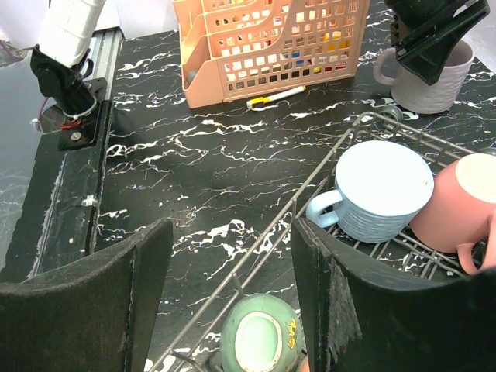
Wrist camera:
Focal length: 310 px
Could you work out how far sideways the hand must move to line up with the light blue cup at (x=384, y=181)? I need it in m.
I'd say 0.155 m to the right.
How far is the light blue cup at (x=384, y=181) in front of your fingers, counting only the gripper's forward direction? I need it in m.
Around 0.126 m forward.
